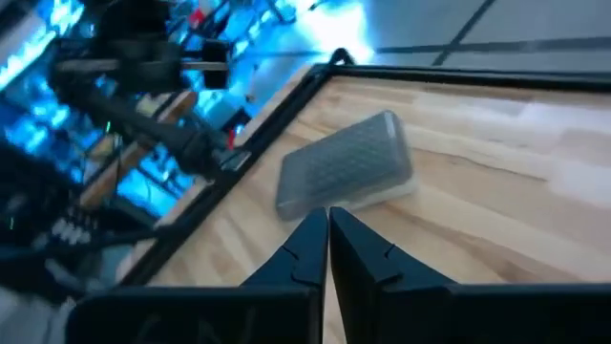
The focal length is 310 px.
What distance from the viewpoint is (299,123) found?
2.412 feet

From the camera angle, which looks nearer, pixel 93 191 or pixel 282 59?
pixel 93 191

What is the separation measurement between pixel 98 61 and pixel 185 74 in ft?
0.285

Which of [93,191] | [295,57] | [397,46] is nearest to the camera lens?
[93,191]

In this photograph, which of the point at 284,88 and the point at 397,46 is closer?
the point at 284,88

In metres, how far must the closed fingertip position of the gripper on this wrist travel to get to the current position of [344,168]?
0.376

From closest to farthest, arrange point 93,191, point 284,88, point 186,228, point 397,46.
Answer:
point 186,228 → point 284,88 → point 93,191 → point 397,46

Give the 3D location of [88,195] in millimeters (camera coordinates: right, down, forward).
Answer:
(-1013, 103, 1428)

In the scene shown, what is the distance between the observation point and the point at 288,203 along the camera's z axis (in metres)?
0.511

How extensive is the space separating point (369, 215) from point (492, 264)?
0.167 m

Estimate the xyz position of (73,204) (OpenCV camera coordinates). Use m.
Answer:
(-1.071, 0.142, 1.416)

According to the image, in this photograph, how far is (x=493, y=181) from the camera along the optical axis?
37.3 centimetres

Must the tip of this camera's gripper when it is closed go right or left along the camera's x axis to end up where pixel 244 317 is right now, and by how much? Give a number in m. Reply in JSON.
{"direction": "left", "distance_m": 0.017}

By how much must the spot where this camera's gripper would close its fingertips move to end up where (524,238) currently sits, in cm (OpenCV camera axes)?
(21.5, 4.9, 20.7)

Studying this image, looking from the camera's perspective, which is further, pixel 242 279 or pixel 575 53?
pixel 575 53

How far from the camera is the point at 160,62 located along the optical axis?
1.092ft

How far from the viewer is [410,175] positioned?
437mm

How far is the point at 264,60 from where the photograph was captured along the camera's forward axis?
159.64 inches

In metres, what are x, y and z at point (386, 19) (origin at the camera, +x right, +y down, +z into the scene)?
(0.815, -1.553, 3.111)

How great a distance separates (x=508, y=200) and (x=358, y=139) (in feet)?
0.753

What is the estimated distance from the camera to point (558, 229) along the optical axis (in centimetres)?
30.4

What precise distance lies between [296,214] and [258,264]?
0.356 feet

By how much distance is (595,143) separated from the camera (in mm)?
333

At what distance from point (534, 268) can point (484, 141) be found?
180mm

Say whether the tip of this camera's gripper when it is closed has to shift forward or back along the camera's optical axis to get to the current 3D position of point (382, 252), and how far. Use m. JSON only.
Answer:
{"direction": "back", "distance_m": 0.039}

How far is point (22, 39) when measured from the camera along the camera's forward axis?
2.893 metres

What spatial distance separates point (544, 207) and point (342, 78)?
1.761 ft
